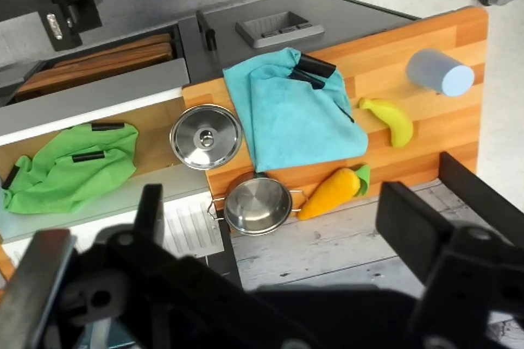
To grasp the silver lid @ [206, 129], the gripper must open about 97mm.
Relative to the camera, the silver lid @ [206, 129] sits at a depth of 542mm.
